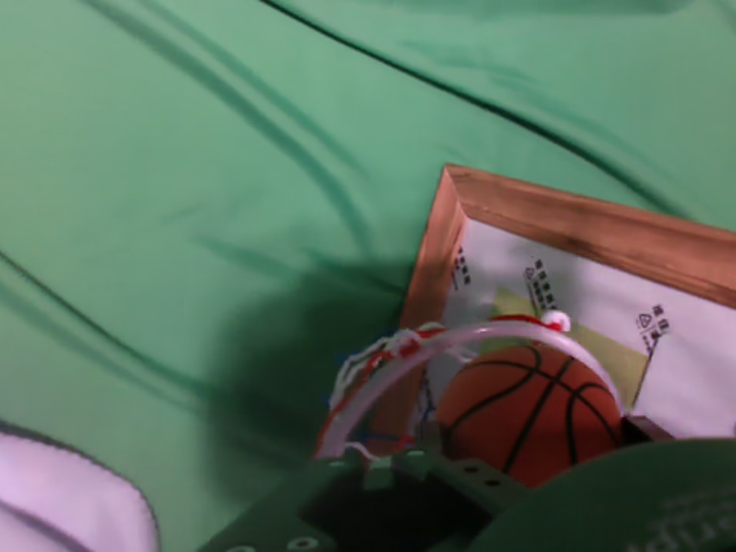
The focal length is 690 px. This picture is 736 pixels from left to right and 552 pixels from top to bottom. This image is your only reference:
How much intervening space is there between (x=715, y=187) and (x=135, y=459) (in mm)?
435

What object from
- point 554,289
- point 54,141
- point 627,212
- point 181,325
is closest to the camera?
point 627,212

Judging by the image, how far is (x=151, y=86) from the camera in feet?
1.36

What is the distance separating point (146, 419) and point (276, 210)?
0.16m

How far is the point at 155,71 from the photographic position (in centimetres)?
41.2

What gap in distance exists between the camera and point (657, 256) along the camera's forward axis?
302mm

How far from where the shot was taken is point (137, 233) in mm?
428

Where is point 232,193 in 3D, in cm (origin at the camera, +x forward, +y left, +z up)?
(43.1, 8.3, 5.0)

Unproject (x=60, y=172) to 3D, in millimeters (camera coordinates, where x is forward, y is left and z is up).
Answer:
(415, 177, 60)

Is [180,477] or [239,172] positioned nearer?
[239,172]

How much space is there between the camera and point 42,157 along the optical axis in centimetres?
41.3

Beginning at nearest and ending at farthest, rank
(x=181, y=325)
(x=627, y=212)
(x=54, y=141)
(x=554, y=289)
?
1. (x=627, y=212)
2. (x=554, y=289)
3. (x=54, y=141)
4. (x=181, y=325)

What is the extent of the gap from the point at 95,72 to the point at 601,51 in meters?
0.31

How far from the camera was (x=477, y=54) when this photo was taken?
0.43 m

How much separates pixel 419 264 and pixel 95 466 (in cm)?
24.0

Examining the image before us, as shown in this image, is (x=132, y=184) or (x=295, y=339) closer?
(x=132, y=184)

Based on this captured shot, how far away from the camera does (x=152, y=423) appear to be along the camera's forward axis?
452mm

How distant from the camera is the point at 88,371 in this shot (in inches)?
17.26

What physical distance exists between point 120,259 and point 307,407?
0.15 metres

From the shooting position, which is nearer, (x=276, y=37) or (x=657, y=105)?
(x=276, y=37)

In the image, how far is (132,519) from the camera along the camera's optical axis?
1.489 ft

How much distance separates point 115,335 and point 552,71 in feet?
1.05

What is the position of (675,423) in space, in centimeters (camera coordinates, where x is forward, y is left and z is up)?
(28.8, -13.1, -6.3)
